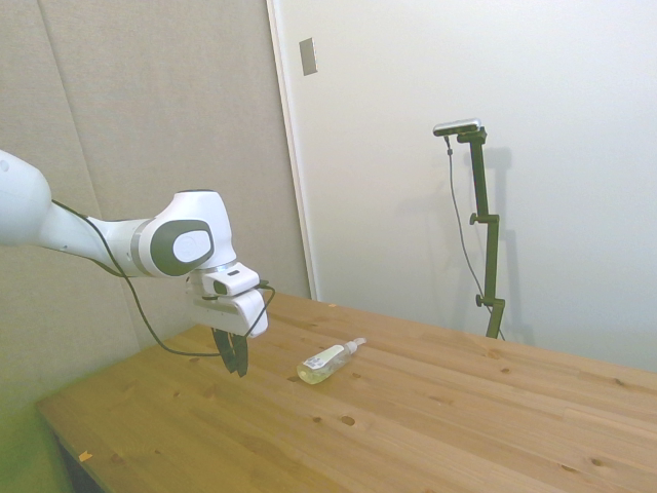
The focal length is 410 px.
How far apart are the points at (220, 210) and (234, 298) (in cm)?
15.2
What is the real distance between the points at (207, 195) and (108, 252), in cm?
17.7
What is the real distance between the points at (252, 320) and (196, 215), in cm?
19.5
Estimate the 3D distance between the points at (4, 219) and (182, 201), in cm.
25.3
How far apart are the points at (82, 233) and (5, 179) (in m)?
0.191
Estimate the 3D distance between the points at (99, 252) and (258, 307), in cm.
26.2
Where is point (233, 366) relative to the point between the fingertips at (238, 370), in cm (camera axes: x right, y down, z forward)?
-1.0, -0.7, 0.2
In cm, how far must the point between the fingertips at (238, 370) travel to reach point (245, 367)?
2.0
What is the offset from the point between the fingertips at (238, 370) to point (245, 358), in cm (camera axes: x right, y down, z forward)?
1.6, -2.5, -1.3
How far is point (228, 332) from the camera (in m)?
0.738
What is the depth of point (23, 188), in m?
0.438
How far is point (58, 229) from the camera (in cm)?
57.0
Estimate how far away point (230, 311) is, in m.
0.702
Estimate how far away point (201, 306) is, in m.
0.762
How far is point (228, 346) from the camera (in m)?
0.766
